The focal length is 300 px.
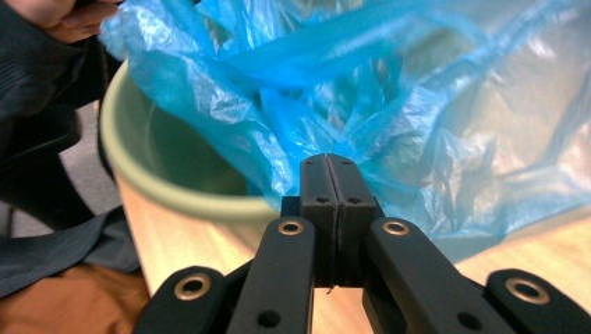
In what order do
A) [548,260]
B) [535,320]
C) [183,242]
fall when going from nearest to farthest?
[535,320], [548,260], [183,242]

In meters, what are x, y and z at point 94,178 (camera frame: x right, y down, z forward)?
(-0.878, 0.054, 1.315)

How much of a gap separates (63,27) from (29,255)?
10.95 inches

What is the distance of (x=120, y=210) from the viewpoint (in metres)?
0.428

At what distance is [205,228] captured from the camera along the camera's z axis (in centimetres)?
34.5

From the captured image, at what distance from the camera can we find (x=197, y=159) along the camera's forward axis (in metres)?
0.253

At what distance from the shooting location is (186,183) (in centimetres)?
23.1

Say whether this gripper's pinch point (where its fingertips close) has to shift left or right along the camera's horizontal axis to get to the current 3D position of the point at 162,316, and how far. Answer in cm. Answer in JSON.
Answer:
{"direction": "left", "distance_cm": 3.1}

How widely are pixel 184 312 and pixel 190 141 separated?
0.213 m

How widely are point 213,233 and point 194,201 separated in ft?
0.762

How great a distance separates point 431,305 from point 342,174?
0.050 metres

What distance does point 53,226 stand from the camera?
0.487m

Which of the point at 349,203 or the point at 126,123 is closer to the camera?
the point at 349,203

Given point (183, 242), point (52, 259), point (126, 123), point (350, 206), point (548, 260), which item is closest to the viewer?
point (350, 206)

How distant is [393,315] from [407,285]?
1.5cm

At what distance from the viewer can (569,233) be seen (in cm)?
27.8

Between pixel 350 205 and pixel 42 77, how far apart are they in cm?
40.2

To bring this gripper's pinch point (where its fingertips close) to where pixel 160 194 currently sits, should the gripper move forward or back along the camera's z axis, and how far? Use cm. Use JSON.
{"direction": "forward", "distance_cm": 2.3}

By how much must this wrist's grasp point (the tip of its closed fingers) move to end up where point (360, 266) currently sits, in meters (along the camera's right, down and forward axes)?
(0.009, 0.020, -0.031)

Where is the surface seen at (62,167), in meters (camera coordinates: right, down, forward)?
(-0.347, 0.002, 0.447)

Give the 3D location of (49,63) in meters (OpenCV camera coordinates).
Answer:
(-0.262, -0.111, 0.321)

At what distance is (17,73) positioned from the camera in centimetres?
31.5

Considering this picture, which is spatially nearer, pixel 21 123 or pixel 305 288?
pixel 305 288

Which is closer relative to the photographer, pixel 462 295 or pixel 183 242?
pixel 462 295

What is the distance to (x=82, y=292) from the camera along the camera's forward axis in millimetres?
309

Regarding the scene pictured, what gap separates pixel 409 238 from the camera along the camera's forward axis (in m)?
0.069

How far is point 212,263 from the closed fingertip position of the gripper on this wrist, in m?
0.246
